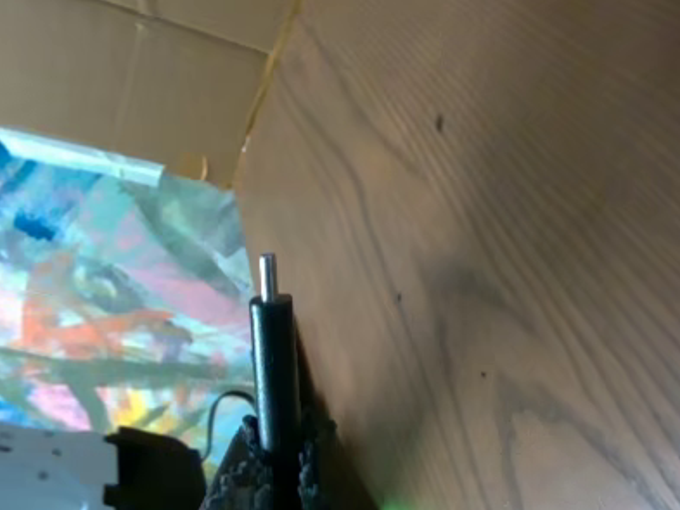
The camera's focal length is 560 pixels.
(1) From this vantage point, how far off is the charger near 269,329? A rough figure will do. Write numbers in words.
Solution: Nine centimetres
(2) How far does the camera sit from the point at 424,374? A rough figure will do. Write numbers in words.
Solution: Thirty-five centimetres
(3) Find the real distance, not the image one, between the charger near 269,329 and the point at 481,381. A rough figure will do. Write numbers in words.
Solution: Twenty-four centimetres
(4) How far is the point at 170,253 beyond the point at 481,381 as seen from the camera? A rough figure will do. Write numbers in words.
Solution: Sixty-one centimetres
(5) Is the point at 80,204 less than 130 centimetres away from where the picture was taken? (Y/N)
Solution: Y
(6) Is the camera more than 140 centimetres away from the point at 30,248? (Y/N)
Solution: N
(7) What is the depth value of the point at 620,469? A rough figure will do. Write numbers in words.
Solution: Twenty-three centimetres
